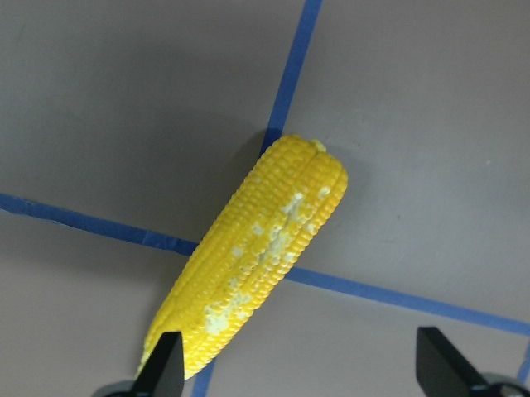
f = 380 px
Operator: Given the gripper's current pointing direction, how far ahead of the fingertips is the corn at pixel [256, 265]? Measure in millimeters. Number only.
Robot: 46
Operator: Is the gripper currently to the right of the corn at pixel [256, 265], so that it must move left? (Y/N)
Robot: Y.
